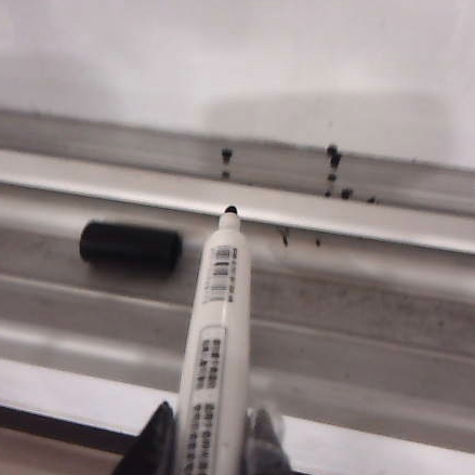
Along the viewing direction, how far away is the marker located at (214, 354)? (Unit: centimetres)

Around 10.8 centimetres.

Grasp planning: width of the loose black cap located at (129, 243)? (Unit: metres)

I'd say 0.014 metres.

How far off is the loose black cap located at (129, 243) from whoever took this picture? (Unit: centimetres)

It's roughly 17.1 centimetres from the lens.

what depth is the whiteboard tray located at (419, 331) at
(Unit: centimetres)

Close to 15.2 centimetres.

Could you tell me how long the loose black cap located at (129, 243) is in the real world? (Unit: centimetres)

I'd put the loose black cap located at (129, 243) at 3.5 centimetres.

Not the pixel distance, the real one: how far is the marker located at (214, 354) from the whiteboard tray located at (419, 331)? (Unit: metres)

About 0.075 metres apart.

